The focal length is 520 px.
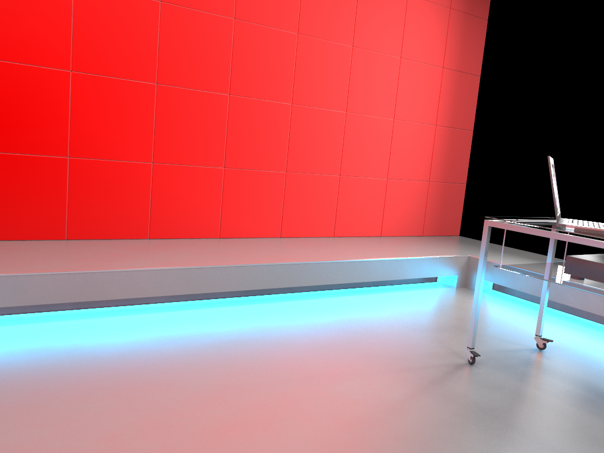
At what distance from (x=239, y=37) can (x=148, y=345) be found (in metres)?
2.21

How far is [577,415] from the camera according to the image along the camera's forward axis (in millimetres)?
2002

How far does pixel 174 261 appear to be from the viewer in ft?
9.46

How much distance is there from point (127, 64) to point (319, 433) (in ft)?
8.22

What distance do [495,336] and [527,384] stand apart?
2.08 feet

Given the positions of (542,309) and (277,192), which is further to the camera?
(277,192)

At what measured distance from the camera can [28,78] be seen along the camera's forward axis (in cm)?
293

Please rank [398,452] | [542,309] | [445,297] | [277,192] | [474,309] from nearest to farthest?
[398,452] → [474,309] → [542,309] → [445,297] → [277,192]

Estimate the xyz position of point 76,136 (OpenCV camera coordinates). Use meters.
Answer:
(-1.34, -0.54, 3.12)

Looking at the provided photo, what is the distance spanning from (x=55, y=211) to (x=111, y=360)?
4.50ft

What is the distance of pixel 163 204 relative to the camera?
346 cm

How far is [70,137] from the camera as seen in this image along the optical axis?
10.2ft

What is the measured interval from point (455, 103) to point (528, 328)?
2375mm

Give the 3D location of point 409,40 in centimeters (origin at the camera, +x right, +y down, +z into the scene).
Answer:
(89, -154, 433)

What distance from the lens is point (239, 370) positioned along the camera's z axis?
2.14 m

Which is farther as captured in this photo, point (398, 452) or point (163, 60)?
point (163, 60)

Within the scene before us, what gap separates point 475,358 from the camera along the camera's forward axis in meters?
2.41

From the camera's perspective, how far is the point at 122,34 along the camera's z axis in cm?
316

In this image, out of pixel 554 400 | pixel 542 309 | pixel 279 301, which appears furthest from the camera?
pixel 279 301

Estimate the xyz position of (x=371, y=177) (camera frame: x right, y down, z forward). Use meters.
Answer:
(0.58, -0.41, 4.35)

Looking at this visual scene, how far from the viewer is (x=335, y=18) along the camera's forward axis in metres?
3.92

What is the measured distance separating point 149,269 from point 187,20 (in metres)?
1.68

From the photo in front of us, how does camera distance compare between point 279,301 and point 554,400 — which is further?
point 279,301
